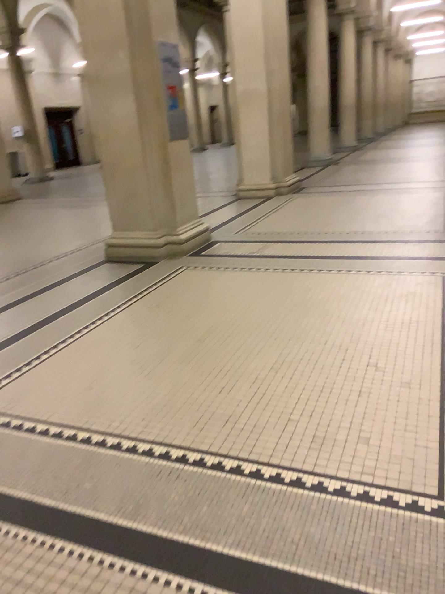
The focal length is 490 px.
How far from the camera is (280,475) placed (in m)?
1.85

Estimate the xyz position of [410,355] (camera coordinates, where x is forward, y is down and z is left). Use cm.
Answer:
(266, 35, -103)

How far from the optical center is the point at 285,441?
205 cm

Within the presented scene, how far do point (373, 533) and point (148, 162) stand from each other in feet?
13.6

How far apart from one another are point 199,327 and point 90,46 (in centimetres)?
306

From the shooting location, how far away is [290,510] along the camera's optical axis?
5.53 ft

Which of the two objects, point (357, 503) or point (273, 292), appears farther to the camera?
point (273, 292)

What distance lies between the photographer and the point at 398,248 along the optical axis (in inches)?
181

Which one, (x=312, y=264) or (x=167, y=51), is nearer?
(x=312, y=264)

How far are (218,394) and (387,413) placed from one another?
81 cm

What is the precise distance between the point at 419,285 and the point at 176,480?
2.56 meters

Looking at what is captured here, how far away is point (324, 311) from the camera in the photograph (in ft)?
11.1

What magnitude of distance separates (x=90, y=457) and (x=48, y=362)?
1.12m

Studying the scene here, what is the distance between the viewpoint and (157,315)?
142 inches

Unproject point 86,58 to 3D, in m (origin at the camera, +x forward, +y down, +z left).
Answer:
(4.70, -2.23, 1.30)

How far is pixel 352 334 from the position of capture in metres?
2.98

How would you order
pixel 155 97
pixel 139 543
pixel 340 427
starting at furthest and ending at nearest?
pixel 155 97 > pixel 340 427 > pixel 139 543

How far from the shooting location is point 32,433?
230 centimetres

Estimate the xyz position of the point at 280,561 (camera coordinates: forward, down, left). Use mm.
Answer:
(1486, 822, -179)

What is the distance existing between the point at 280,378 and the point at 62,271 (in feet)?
10.3

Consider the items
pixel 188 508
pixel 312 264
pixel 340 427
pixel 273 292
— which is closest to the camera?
pixel 188 508

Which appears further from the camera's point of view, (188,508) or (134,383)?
(134,383)

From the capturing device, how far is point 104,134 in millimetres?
4848
